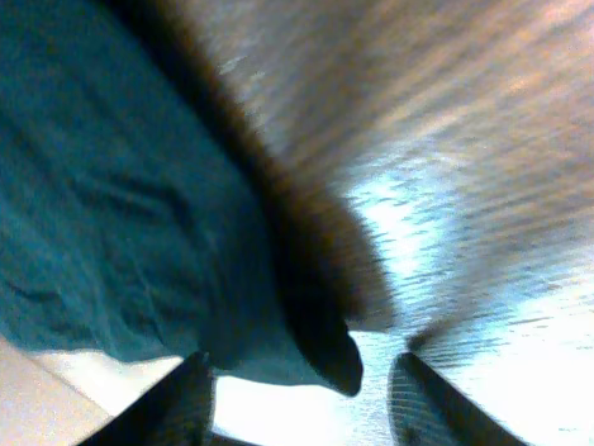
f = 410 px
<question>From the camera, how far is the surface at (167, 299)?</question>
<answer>about 10.7 centimetres</answer>
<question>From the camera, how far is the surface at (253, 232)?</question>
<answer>about 8.0 centimetres</answer>
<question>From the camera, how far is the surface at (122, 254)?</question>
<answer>about 10.9 centimetres</answer>
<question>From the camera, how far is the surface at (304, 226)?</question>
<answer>about 7.7 centimetres</answer>
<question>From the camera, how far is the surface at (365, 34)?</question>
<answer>about 4.7 centimetres</answer>
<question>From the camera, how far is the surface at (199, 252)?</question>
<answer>about 9.1 centimetres</answer>
